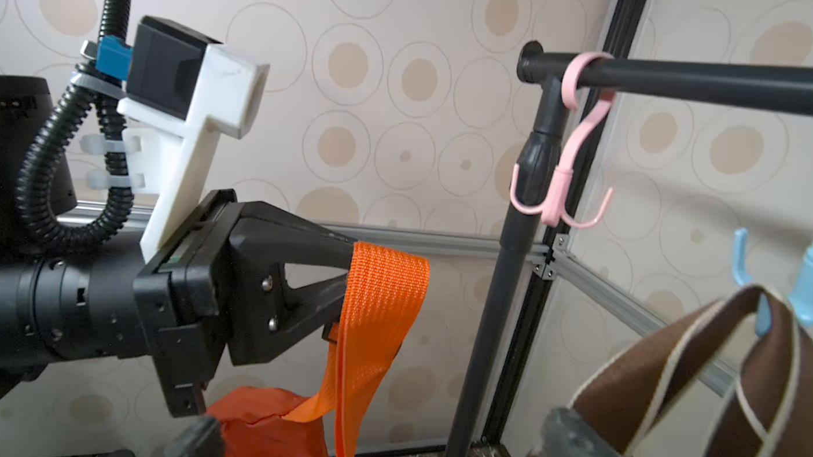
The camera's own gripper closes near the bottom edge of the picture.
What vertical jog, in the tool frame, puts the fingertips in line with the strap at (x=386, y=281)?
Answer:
down 0.025 meters
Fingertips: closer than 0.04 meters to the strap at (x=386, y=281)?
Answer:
nope
